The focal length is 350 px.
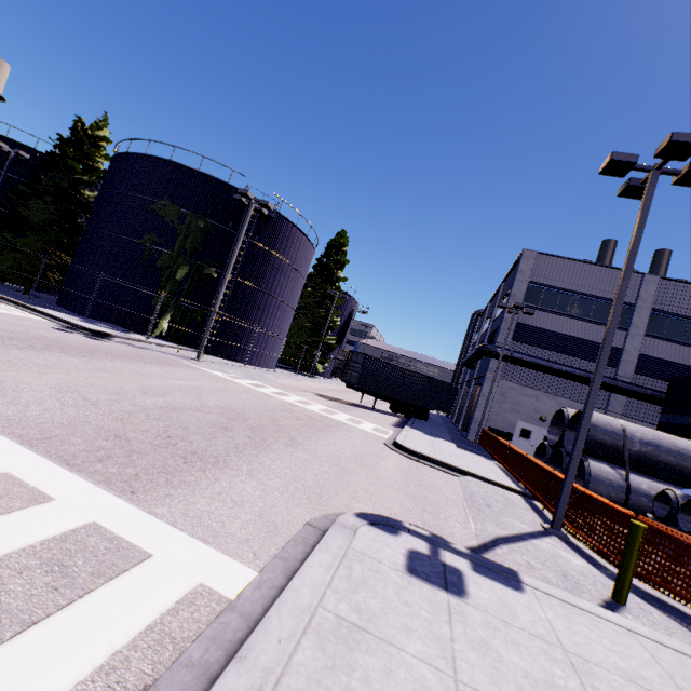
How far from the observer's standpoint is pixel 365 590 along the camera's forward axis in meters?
3.61

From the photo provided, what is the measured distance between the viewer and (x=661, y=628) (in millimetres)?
5285

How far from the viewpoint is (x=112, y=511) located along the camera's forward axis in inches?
157

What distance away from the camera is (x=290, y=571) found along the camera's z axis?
12.6 ft

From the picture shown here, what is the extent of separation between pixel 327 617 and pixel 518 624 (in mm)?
2396

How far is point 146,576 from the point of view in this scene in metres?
3.20

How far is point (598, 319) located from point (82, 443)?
29.8 m

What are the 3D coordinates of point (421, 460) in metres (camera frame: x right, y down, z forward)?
(2.76, 4.17, 12.53)

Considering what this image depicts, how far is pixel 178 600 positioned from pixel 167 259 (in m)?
24.9

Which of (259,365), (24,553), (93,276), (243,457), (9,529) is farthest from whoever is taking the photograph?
(259,365)

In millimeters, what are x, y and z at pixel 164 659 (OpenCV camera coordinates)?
(-1307, 2266, 2496)

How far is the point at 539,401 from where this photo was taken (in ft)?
81.7

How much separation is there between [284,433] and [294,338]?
3013 cm

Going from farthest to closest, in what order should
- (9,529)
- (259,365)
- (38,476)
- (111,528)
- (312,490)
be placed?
(259,365)
(312,490)
(38,476)
(111,528)
(9,529)

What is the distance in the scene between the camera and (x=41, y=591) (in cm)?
271

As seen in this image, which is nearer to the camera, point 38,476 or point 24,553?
point 24,553

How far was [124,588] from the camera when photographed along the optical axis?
9.78ft

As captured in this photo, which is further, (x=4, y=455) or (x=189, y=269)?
(x=189, y=269)

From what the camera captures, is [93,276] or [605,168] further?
[93,276]

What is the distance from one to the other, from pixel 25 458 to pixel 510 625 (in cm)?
622

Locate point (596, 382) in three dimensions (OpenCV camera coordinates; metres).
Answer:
(6.42, 0.95, 8.84)

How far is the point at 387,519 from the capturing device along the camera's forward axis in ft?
18.2

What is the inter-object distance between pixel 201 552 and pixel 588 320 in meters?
28.7
